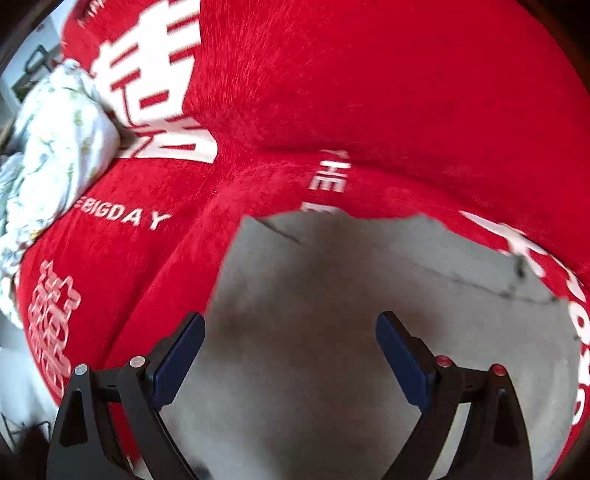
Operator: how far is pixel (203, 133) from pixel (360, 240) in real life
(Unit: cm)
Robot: Roughly 27 cm
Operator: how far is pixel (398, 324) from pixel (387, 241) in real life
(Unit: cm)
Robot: Roughly 9 cm
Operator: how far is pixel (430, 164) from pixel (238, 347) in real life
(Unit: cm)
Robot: Roughly 22 cm
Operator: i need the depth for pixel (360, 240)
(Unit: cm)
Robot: Roughly 17 cm
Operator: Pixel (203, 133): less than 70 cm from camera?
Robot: Yes
